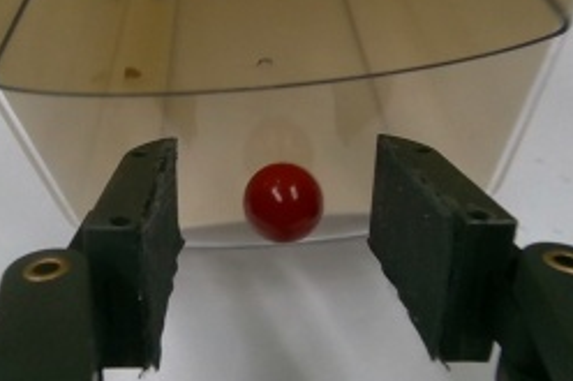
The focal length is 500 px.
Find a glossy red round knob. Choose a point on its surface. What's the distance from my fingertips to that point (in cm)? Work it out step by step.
Where the fingertips would meet: pixel (274, 179), depth ≈ 11.2 cm
Glossy red round knob: pixel (280, 199), depth ≈ 9.8 cm
Forward = object depth - fingertip depth = 9.8 - 11.2 = -1.4 cm
Right of the fingertips ≈ 0.0 cm
Down from the fingertips ≈ 0.3 cm
Total distance = √(forward² + right² + down²) = √((-1.4)² + 0.0² + 0.3²) = 1.4 cm
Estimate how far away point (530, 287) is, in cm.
6.5
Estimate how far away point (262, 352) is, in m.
0.142
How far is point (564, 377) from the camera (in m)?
0.054
